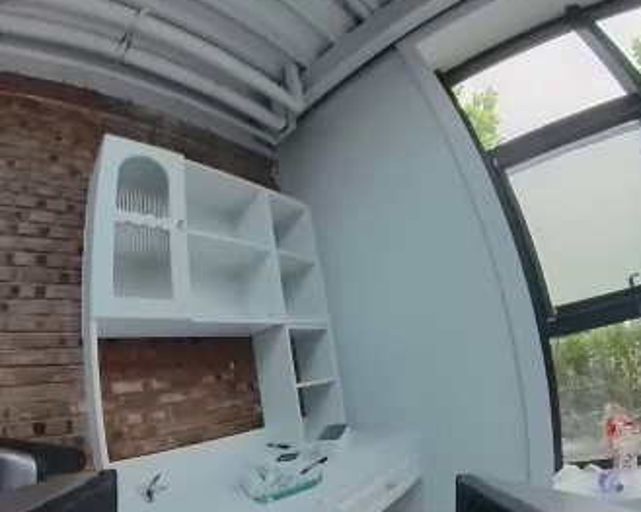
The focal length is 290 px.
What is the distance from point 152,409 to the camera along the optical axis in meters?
0.877

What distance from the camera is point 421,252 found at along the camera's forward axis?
1.319m

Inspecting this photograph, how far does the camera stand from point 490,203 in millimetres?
1186

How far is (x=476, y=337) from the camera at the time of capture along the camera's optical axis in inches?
42.87

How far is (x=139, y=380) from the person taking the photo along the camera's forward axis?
892 mm

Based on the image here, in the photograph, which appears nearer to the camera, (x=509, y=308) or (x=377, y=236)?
(x=509, y=308)

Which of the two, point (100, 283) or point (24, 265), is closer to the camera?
point (100, 283)

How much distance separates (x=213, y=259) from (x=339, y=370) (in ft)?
2.680

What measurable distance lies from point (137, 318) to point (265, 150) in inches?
64.84

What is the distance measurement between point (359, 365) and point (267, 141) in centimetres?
163.5

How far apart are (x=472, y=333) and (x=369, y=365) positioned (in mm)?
487

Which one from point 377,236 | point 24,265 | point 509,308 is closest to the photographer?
point 24,265

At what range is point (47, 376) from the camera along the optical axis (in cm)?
66.4

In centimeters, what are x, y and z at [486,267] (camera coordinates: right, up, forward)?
(66.1, -2.3, 113.8)

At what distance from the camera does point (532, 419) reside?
0.872m

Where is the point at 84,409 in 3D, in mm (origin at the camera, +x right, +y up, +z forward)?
(-791, -476, 704)

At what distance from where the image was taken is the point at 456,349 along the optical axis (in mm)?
1120

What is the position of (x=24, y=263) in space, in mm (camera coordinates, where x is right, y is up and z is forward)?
(-1017, 41, 749)

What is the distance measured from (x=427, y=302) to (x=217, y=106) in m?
1.509

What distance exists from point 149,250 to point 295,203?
82.5 cm

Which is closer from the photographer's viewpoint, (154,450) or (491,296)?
(154,450)

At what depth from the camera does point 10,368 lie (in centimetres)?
58.5

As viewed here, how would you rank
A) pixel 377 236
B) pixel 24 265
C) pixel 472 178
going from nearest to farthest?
pixel 24 265 → pixel 472 178 → pixel 377 236
